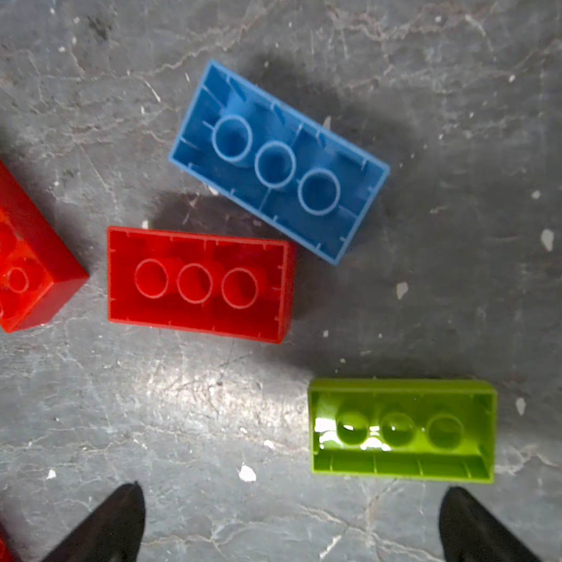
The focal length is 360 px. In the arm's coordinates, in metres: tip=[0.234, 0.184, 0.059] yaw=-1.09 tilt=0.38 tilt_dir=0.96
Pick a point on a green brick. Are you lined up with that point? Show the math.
Green brick: pixel (387, 427)
Spot straight below the gripper: (309, 429)
Offset right in the picture ≈ 0.029 m
Offset up in the picture ≈ 0.001 m
Picture right, in the arm's axes = (cos(yaw), sin(yaw)) = (cos(-1.09), sin(-1.09)) = (0.462, -0.887)
Picture up, in the arm's axes = (-sin(yaw), cos(yaw)) = (0.887, 0.462)
Move = offset right × picture right + offset up × picture up = 0.029 × (0.462, -0.887) + 0.001 × (0.887, 0.462) = (0.014, -0.025) m
New position = tip + move = (0.234, 0.184) + (0.014, -0.025) = (0.248, 0.159) m
Distance to move = √(0.014² + (-0.025)²) = 0.029 m
Lined up (within 0.02 m)? 0.029 ≥ 0.02, so no
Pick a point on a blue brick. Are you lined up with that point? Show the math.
Blue brick: pixel (281, 164)
Spot straight below the gripper: (309, 429)
Offset right in the picture ≈ -0.009 m
Offset up in the picture ≈ 0.087 m
Picture right, in the arm's axes = (cos(yaw), sin(yaw)) = (cos(-1.09), sin(-1.09)) = (0.462, -0.887)
Picture up, in the arm's axes = (-sin(yaw), cos(yaw)) = (0.887, 0.462)
Move = offset right × picture right + offset up × picture up = -0.009 × (0.462, -0.887) + 0.087 × (0.887, 0.462) = (0.073, 0.048) m
New position = tip + move = (0.234, 0.184) + (0.073, 0.048) = (0.307, 0.232) m
Distance to move = √(0.073² + 0.048²) = 0.087 m
Lined up (within 0.02 m)? 0.087 ≥ 0.02, so no
